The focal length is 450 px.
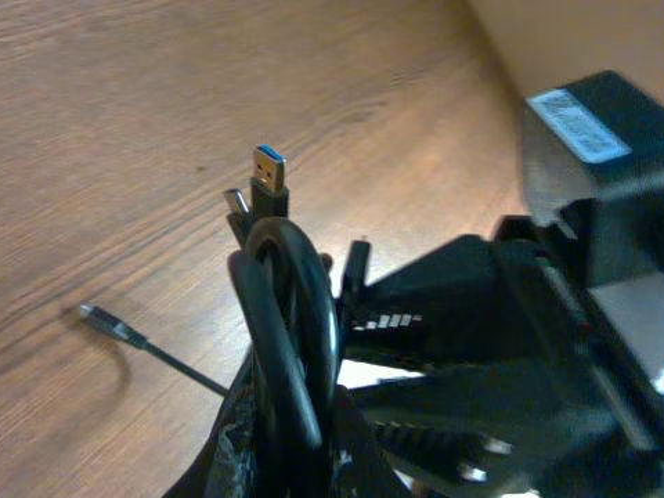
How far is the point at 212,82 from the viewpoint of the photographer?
0.379m

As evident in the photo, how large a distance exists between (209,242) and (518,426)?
270 millimetres

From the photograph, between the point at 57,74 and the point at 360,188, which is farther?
the point at 360,188

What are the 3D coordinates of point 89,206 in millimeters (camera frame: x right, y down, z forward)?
(-163, -28, 290)

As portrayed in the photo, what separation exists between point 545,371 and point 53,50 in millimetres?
349

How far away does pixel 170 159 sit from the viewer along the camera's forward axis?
33.7 centimetres

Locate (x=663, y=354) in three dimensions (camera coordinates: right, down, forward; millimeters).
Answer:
(89, 29, 127)

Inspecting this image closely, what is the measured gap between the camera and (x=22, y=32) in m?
0.286

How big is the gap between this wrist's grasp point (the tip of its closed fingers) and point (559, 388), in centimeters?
7.5

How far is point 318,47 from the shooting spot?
18.99 inches

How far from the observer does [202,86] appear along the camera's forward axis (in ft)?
1.220

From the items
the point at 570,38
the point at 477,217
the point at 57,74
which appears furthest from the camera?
the point at 570,38

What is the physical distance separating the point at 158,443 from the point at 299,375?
0.258 metres

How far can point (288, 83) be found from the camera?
0.439 m

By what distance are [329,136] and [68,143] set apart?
24.8cm

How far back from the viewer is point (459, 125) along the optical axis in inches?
25.29

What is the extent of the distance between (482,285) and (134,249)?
23.9 centimetres

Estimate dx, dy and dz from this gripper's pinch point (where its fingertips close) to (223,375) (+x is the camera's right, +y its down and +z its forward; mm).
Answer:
(-73, 59, 231)

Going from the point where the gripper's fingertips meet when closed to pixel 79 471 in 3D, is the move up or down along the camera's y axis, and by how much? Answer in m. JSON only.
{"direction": "down", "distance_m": 0.097}

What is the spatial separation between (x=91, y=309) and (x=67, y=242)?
0.149 ft

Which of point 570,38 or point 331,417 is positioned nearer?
point 331,417

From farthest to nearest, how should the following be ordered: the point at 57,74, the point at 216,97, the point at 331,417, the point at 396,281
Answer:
1. the point at 216,97
2. the point at 57,74
3. the point at 396,281
4. the point at 331,417

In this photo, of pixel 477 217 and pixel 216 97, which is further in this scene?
pixel 477 217

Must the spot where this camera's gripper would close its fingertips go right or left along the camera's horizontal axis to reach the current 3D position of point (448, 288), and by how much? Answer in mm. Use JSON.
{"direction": "right", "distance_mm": 47}

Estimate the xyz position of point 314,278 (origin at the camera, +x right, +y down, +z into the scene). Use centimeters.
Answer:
(-0.3, 0.6, 8.5)

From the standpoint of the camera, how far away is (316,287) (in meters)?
0.084

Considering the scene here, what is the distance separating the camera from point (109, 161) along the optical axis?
1.004ft
